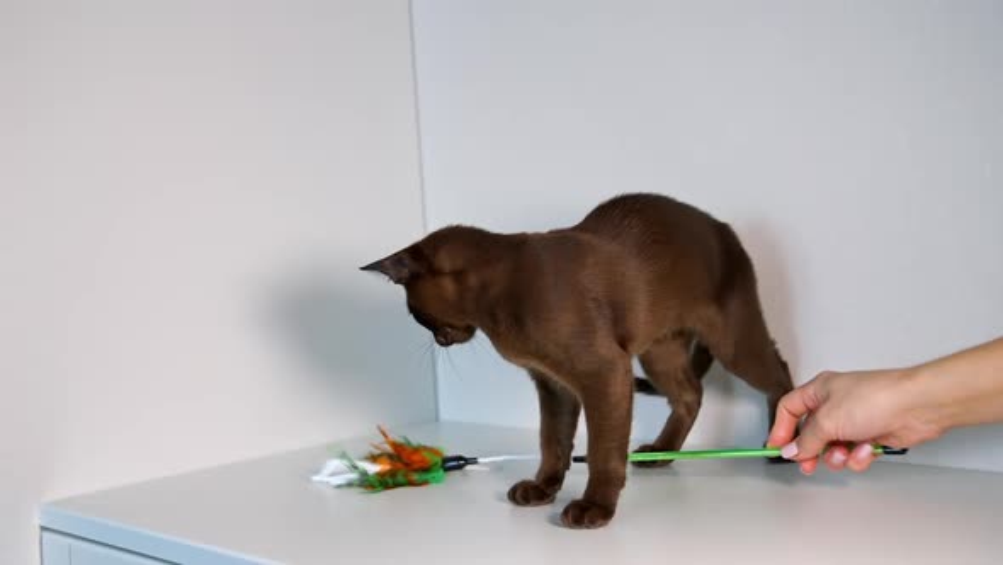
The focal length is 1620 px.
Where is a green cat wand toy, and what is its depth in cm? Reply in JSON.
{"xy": [436, 463], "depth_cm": 139.5}
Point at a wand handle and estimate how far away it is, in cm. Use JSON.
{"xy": [728, 453], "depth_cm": 126.0}
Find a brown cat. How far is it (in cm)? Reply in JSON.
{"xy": [600, 324], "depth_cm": 124.5}
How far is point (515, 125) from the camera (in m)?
1.65
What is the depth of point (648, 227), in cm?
133.6
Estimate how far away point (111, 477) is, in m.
1.40
